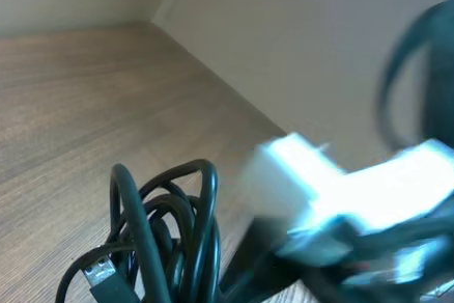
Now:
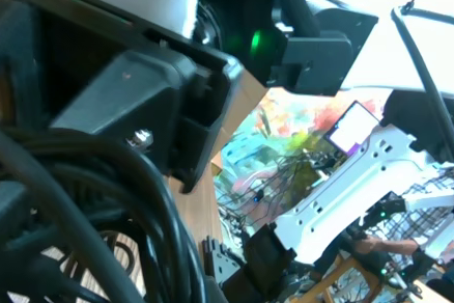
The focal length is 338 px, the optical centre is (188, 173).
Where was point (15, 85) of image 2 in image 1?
moved
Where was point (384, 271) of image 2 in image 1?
out of view
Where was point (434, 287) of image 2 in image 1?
out of view
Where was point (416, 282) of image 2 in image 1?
out of view
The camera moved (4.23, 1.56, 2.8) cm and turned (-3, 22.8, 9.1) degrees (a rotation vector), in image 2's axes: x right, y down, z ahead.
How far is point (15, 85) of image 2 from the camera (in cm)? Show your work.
Same point in image 1: it moved, so can't triangulate
Depth by eye ≈ 12.0 cm
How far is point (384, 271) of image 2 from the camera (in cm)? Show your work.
Same point in image 1: out of view, so can't triangulate
Depth by eye ≈ 159.9 cm
